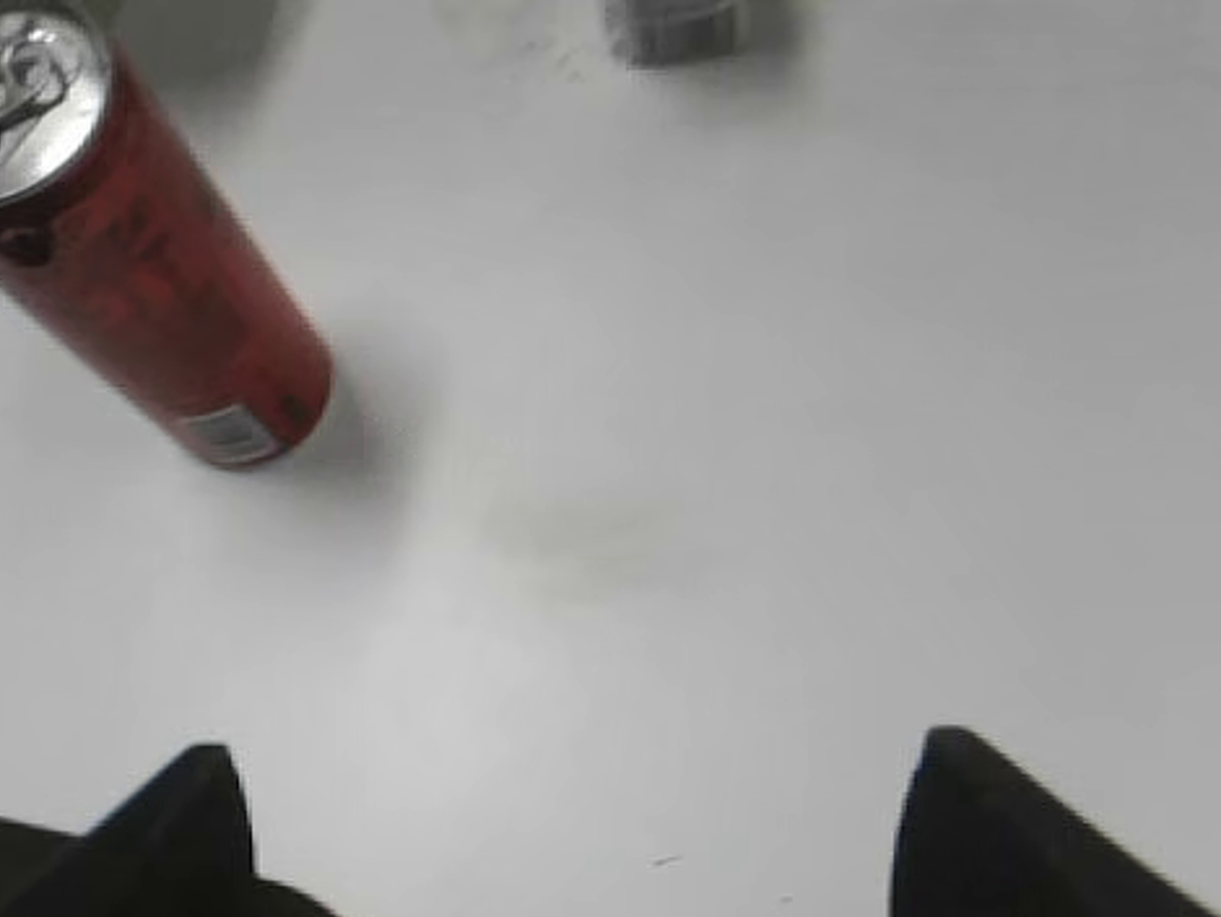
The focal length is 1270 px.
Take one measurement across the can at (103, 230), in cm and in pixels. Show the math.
Real size ≈ 4.9 cm
Endpoints: (14, 295), (195, 165)
Size in pixels = √((195 - 14)² + (295 - 165)²) = 223 px
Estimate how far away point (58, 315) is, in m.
0.288
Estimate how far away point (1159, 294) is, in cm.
35.4
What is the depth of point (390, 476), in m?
0.371
